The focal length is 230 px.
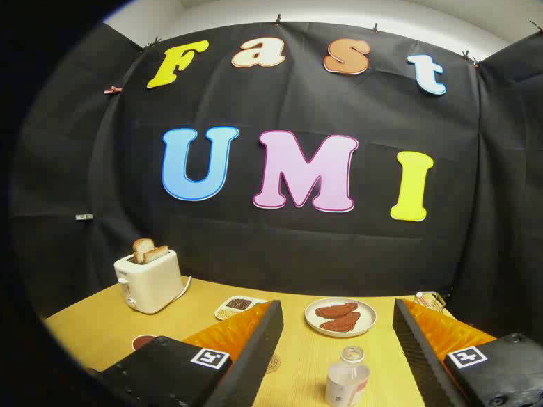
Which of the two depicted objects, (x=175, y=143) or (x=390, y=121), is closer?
(x=390, y=121)

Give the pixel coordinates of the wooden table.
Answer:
(100,330)

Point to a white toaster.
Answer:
[149,279]

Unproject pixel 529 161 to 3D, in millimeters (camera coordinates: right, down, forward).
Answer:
(936, -212, 420)

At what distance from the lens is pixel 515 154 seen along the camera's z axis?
484 millimetres

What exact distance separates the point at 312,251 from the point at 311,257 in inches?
1.06

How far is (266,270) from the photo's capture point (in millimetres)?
797

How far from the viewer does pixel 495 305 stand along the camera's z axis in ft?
1.536

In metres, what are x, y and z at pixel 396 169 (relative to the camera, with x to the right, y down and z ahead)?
(0.440, -0.147, 0.721)

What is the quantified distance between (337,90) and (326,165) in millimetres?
361

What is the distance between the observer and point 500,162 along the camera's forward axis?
55.8 centimetres

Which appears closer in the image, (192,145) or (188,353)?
(188,353)

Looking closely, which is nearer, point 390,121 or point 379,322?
point 379,322

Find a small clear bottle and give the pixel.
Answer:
[348,378]

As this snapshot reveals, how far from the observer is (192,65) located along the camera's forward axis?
86.4 cm

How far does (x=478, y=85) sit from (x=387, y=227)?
1003mm

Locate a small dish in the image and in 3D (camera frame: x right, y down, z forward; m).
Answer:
[237,306], at (-0.122, 0.343, 0.618)

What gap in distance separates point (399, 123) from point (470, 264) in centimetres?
74.4

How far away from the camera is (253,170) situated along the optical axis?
800 millimetres

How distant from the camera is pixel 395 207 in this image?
721mm

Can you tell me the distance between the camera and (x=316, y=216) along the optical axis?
0.765 meters

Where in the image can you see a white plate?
(340, 317)
